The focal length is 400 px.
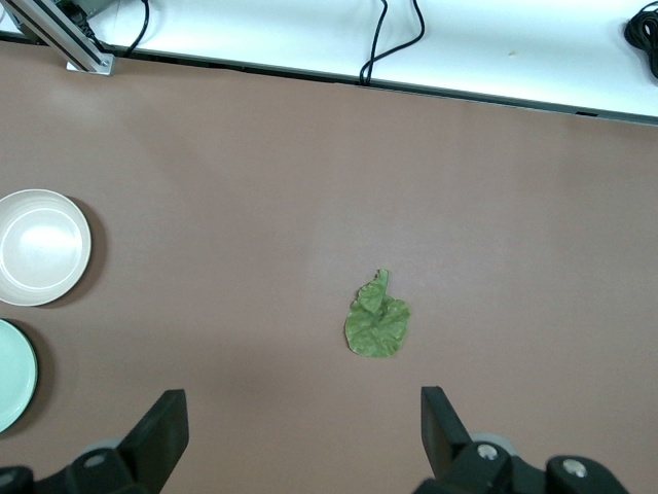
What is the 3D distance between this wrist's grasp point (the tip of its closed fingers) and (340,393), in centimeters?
52.4

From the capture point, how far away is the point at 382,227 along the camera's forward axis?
0.683m

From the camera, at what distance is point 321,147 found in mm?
697

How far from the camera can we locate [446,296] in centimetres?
67.1

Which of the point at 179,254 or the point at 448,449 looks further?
the point at 179,254

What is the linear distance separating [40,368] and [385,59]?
31.39 inches

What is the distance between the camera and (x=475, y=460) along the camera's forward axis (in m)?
0.101

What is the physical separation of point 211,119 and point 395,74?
33.8 cm

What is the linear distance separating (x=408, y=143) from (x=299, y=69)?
0.780ft

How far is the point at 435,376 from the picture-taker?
65.8 centimetres

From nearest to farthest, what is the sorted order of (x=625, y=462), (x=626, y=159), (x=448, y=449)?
1. (x=448, y=449)
2. (x=625, y=462)
3. (x=626, y=159)

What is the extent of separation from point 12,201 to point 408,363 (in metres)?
0.719

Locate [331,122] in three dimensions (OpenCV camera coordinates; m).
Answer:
(0.000, -0.221, 0.701)

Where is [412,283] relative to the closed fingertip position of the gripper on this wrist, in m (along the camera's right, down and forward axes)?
(0.148, -0.001, 0.509)

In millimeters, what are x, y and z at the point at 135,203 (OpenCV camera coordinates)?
(-341, -79, 687)

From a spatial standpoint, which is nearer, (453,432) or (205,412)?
(453,432)

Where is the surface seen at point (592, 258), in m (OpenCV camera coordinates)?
(0.448, 0.018, 0.677)

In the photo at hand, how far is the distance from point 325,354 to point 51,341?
0.461 meters

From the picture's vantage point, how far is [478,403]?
0.654 m

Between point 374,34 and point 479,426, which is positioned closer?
point 479,426

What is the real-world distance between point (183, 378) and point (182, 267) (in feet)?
0.606

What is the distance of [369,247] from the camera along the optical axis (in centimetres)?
67.9

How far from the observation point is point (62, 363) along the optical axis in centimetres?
66.0

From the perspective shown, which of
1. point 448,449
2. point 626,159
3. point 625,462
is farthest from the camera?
point 626,159

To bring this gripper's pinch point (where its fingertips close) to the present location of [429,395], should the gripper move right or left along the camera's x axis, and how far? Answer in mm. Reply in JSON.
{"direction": "right", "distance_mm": 45}

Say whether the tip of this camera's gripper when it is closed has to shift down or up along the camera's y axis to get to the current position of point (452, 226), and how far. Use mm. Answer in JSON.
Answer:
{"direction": "up", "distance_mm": 97}

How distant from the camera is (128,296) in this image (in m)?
0.671
